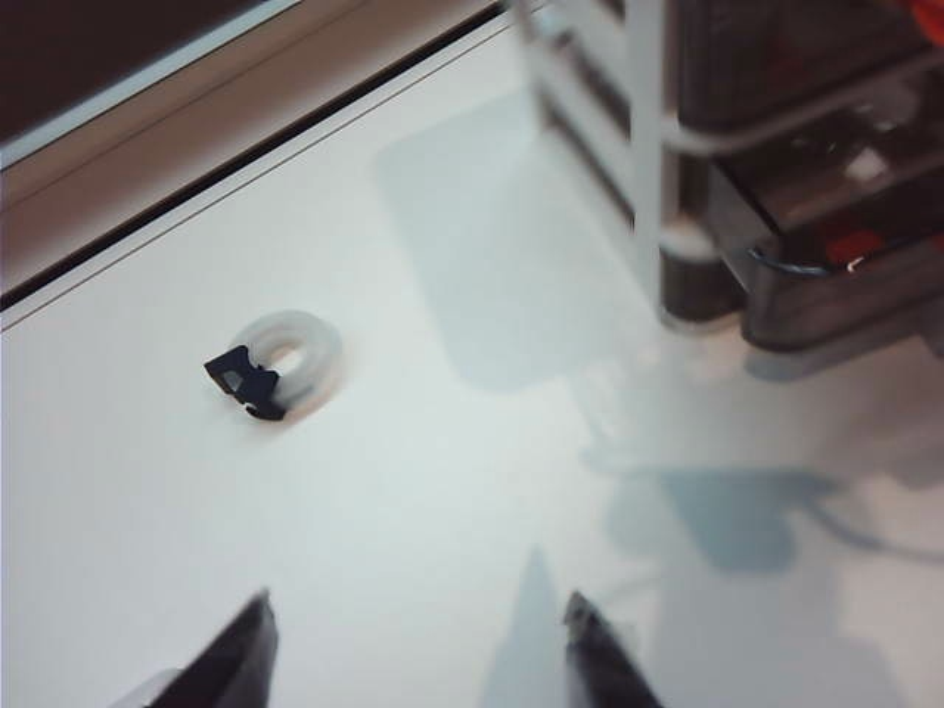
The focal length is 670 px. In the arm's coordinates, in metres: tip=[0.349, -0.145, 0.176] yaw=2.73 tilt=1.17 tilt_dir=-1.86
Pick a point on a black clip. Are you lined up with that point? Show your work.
Black clip: pixel (257, 390)
Going straight down, the gripper lands: below the image
Error right in the image ≈ -0.128 m
Error up in the image ≈ 0.137 m
Image right, in the arm's axes = (cos(yaw), sin(yaw)) = (cos(2.73), sin(2.73)) = (-0.916, 0.400)
Image up, in the arm's axes = (-sin(yaw), cos(yaw)) = (-0.400, -0.916)
Move = error right * image right + error up * image up = -0.128 * (-0.916, 0.400) + 0.137 * (-0.400, -0.916) = (0.062, -0.177) m
Target = tip + move = (0.349, -0.145) + (0.062, -0.177) = (0.411, -0.322) m
Distance to move = sqrt(0.062^2 + (-0.177)^2) = 0.188 m
Lined up (within 0.02 m)? 0.188 >= 0.02, so no
